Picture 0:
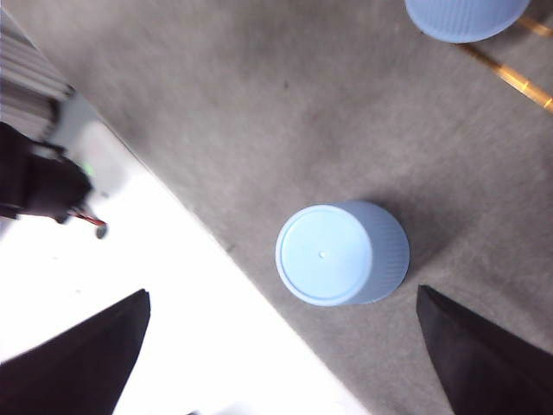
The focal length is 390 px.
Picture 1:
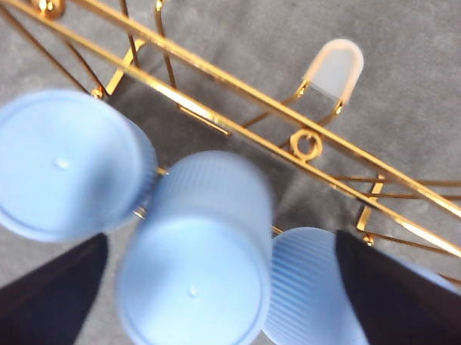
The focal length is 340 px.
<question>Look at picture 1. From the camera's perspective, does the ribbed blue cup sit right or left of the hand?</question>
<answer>Left</answer>
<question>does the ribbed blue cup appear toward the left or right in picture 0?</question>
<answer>Right</answer>
